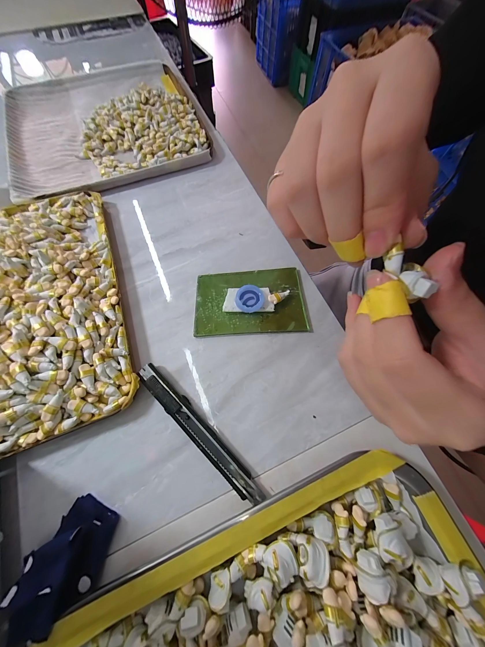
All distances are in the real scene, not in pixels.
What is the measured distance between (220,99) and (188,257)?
1889 mm

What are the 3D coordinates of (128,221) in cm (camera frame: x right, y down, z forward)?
(-12.8, -11.5, 24.0)

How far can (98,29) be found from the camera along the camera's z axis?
14.99 inches

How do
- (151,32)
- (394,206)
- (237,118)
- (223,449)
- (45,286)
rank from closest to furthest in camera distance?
(394,206), (223,449), (45,286), (151,32), (237,118)

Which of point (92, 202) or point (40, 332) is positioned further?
point (92, 202)

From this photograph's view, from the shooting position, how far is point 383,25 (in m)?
1.141

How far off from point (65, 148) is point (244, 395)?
0.380 m

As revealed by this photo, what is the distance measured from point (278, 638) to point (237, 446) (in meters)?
0.098

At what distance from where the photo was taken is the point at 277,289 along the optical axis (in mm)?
211

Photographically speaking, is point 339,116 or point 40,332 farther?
point 40,332

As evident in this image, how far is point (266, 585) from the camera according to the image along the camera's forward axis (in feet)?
0.419

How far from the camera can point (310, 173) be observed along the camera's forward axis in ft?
0.311

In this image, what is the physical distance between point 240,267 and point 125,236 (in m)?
0.131

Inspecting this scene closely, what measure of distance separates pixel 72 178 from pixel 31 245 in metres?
0.127

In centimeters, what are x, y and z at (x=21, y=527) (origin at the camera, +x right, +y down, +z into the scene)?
(-15.2, 14.0, 14.7)

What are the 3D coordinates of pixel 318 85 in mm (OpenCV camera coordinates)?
(454, -1413, 1269)

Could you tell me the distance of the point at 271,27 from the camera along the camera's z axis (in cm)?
146.5

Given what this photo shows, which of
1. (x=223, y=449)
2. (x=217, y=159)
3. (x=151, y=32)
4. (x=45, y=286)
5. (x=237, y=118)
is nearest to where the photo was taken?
(x=223, y=449)

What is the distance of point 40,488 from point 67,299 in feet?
0.470

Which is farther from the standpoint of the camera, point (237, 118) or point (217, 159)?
point (237, 118)

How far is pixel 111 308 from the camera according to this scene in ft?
0.621

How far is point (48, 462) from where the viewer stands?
160 millimetres

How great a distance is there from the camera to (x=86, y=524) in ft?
0.449
